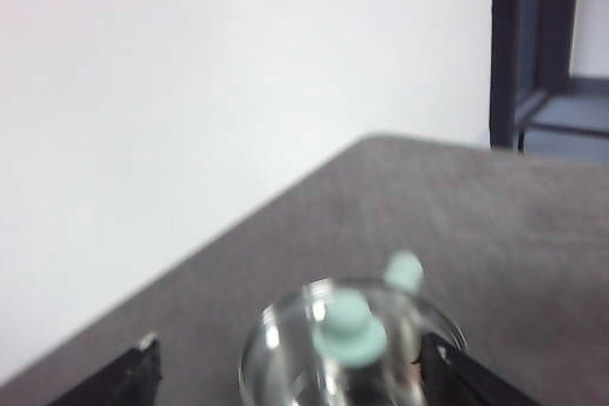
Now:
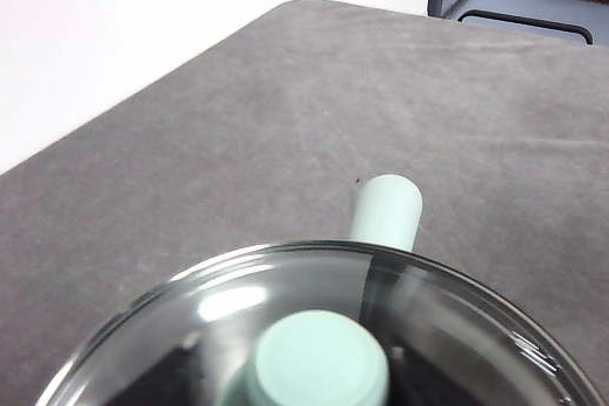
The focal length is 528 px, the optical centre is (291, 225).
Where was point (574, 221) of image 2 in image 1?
[551, 289]
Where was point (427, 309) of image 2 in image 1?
[401, 305]
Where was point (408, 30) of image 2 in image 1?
[452, 157]
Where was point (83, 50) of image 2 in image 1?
[230, 182]
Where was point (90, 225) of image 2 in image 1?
[235, 289]
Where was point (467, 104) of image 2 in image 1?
[489, 211]
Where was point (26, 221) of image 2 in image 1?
[197, 287]
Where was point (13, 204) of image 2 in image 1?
[188, 277]
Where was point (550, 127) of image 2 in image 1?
[547, 227]
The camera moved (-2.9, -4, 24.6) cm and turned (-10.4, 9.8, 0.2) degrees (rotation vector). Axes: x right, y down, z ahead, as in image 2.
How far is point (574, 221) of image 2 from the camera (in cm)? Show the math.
Match in image 1: (551, 289)
Lens distortion: small
With the camera's turn undone = (551, 289) rotated by (10.4, -9.8, -0.2) degrees = (445, 191)
Disparity in x = 445 - 574 = -129 px
Pixels from centre = 445 - 291 = 154 px
Depth = (focal length * move right - pixels from centre * move ahead) / disparity = (528 * (-2.9) - 154 * 24.6) / (-129) = (-1531.2 - 3788.4) / (-129) = -5319.6 / (-129) = 41.2 cm
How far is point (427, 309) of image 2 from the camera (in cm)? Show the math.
Match in image 1: (401, 305)
Lens distortion: small
With the camera's turn undone = (401, 305) rotated by (10.4, -9.8, -0.2) degrees = (308, 207)
Disparity in x = 308 - 427 = -119 px
Pixels from centre = 308 - 291 = 17 px
Depth = (focal length * move right - pixels from centre * move ahead) / disparity = (528 * (-2.9) - 17 * 24.6) / (-119) = (-1531.2 - 418.2) / (-119) = -1949.4 / (-119) = 16.4 cm
